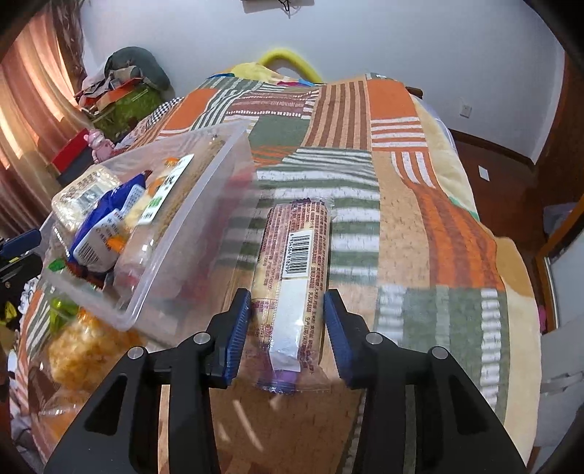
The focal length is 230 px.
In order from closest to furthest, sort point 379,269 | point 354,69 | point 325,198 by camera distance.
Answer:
point 379,269
point 325,198
point 354,69

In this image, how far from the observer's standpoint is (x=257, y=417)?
0.319ft

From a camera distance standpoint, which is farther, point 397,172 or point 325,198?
point 397,172

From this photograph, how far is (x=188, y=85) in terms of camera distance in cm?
127.7

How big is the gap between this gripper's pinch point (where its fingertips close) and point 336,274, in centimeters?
3.7

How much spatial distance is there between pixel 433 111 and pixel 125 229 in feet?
2.107

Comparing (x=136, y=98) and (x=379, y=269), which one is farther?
(x=136, y=98)

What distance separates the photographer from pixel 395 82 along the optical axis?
400 millimetres

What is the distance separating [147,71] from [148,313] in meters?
1.860

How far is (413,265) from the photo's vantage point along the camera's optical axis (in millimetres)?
126

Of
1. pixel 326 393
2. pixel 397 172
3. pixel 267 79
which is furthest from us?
pixel 267 79

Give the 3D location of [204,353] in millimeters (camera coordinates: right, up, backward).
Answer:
(-29, -40, -70)

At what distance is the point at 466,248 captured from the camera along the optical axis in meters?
0.119

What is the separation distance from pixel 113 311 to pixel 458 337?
17.0cm

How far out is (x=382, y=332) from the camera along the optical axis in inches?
4.32

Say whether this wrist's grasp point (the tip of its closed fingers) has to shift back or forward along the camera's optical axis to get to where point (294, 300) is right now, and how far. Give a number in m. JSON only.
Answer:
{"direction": "back", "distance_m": 0.023}

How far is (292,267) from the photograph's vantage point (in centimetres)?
11.8

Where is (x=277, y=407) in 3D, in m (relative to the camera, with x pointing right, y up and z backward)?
(-0.004, -0.090, -0.099)

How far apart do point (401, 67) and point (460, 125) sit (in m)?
0.617

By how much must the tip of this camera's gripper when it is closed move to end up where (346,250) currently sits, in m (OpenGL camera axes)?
(0.039, 0.031, -0.019)

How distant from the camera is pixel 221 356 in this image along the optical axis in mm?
70

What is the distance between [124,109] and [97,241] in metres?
1.611

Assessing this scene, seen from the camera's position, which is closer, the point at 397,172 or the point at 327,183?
the point at 327,183

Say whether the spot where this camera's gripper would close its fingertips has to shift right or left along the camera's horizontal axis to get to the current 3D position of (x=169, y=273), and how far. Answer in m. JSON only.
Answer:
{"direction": "left", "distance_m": 0.050}

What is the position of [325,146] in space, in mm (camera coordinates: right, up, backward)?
(69, 167, -364)

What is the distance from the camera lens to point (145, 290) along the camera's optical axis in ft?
0.236

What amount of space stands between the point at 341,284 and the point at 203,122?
1.721 ft
